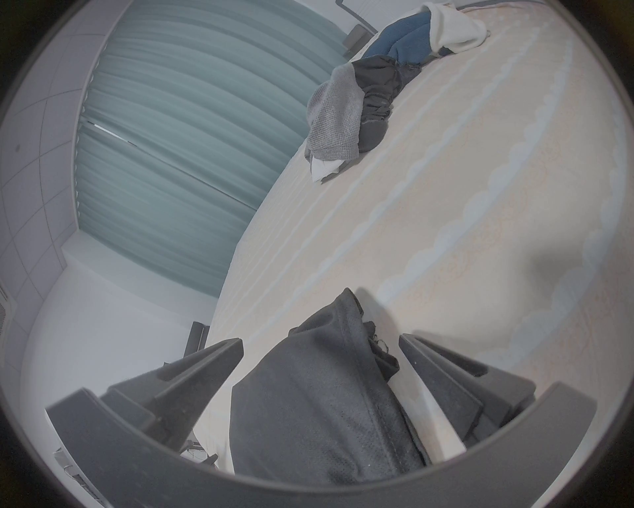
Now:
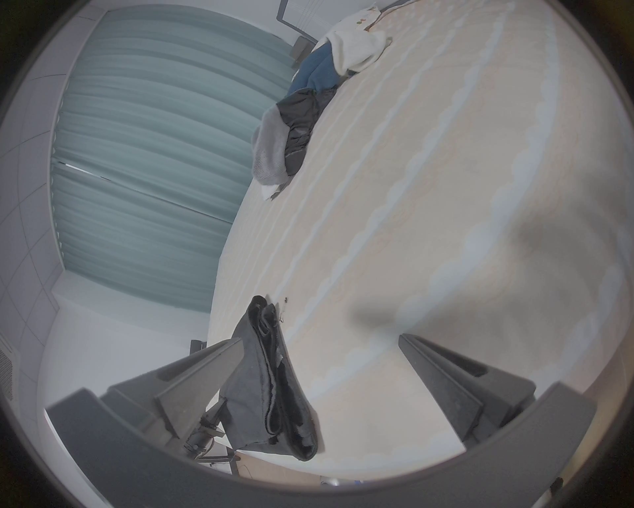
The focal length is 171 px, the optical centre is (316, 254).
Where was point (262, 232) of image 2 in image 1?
[305, 223]
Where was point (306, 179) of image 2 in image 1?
[401, 155]
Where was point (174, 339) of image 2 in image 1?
[178, 318]
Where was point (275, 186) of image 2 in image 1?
[338, 162]
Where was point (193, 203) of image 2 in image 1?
[219, 182]
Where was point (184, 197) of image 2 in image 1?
[211, 174]
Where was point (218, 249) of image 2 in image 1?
[237, 235]
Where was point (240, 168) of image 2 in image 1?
[274, 153]
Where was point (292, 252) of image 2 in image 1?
[383, 267]
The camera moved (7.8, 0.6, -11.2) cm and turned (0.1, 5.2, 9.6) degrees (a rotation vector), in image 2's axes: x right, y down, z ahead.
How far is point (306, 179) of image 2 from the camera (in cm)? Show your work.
Match in image 1: (401, 155)
Lens distortion: too large to triangulate
Depth ≈ 28.7 cm
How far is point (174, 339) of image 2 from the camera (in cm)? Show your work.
Match in image 1: (178, 318)
Lens distortion: too large to triangulate
Depth ≈ 179.3 cm
